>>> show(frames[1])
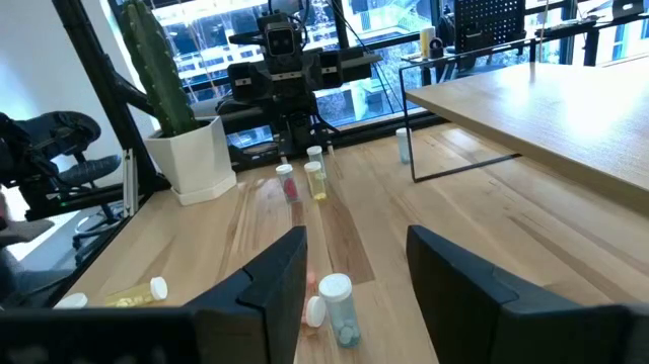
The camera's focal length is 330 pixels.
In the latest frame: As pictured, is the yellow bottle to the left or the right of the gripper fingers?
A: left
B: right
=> A
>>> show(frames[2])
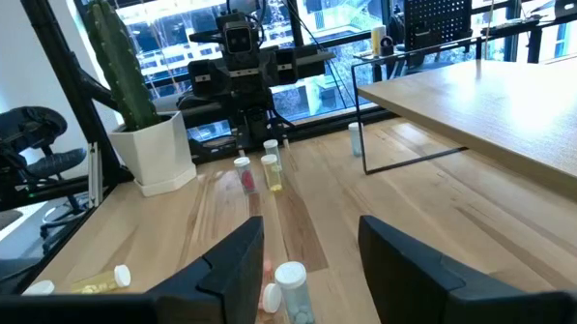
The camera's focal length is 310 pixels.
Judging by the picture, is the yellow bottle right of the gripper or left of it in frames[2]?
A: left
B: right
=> A
